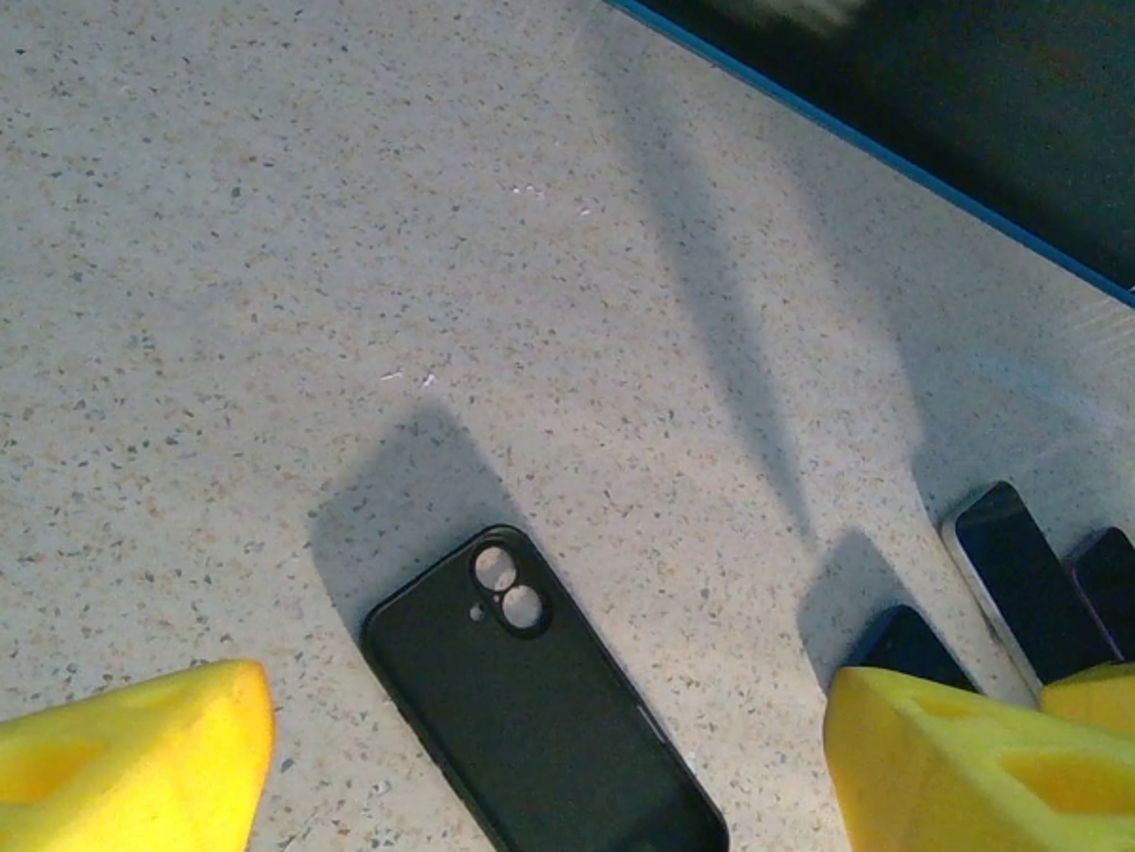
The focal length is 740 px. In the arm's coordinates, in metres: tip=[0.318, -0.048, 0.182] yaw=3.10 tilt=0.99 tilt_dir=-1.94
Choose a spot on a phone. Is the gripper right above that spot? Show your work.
Phone: at (484, 652)
Where the gripper would land: (312, 750)
Offset right in the picture ≈ 0.057 m
Offset up in the picture ≈ 0.034 m
Picture right, in the arm's axes = (cos(yaw), sin(yaw)) = (cos(3.10), sin(3.10)) = (-0.999, 0.042)
Picture up, in the arm's axes = (-sin(yaw), cos(yaw)) = (-0.042, -0.999)
Move = offset right · picture right + offset up · picture up = 0.057 · (-0.999, 0.042) + 0.034 · (-0.042, -0.999) = (-0.058, -0.032) m
New position = tip + move = (0.318, -0.048) + (-0.058, -0.032) = (0.260, -0.080) m
Length of the move = √((-0.058)² + (-0.032)²) = 0.066 m
Lined up (within 0.02 m)? 0.066 ≥ 0.02, so no
